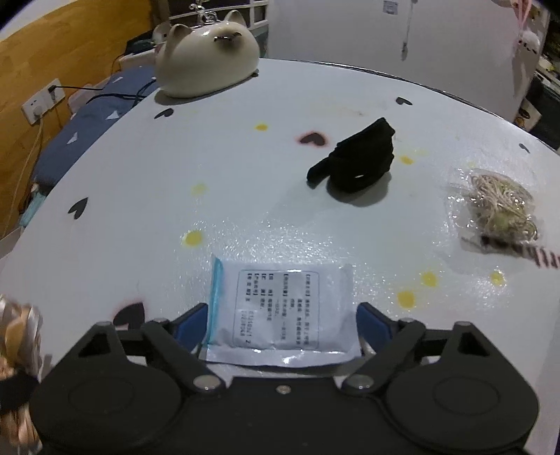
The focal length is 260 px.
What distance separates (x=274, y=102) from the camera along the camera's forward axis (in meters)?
0.310

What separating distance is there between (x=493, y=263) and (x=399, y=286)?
105 mm

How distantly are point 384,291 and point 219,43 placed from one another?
37.2cm

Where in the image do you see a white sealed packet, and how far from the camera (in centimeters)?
(280, 308), 15.5 centimeters

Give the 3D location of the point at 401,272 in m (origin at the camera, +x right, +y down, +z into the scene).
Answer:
(0.083, 0.021, 0.174)

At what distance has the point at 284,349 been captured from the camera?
0.142m

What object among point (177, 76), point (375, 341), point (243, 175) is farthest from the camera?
point (177, 76)

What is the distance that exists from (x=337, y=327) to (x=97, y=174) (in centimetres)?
30.3

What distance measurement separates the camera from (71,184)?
23.6cm

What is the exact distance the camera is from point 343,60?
84.5cm

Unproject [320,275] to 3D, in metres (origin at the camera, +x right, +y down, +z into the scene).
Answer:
(0.023, 0.021, 0.171)

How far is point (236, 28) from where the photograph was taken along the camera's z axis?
0.291m

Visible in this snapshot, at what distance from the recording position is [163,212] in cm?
20.6

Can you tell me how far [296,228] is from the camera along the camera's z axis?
195 mm

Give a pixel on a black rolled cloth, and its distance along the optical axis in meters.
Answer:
(357,158), 0.189 meters

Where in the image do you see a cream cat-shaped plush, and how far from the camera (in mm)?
(207, 58), 284 mm

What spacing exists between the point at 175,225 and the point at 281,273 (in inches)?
3.84

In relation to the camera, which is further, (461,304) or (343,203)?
(343,203)

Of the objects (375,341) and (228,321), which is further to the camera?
(228,321)

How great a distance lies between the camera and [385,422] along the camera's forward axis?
4.1cm
